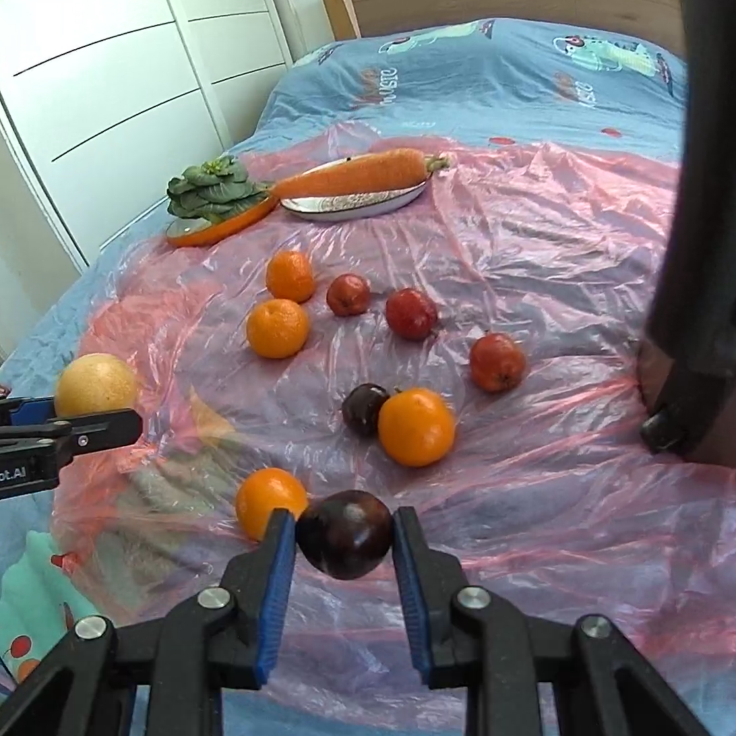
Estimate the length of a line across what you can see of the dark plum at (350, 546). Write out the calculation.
True size ≈ 2.5 cm
Opposite edges: (331, 494), (361, 577)
Size in the image = √((361 − 331)² + (577 − 494)²) = 88 px
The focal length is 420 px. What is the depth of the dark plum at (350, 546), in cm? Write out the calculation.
Distance from the camera = focal length × true size / size in the image = 420 × 2.5 / 88 = 11.9 cm
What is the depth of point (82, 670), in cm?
5.2
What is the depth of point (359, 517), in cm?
11.0
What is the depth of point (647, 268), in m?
0.23
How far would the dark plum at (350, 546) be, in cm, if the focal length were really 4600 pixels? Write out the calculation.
Distance from the camera = focal length × true size / size in the image = 4600 × 2.5 / 88 = 130.7 cm
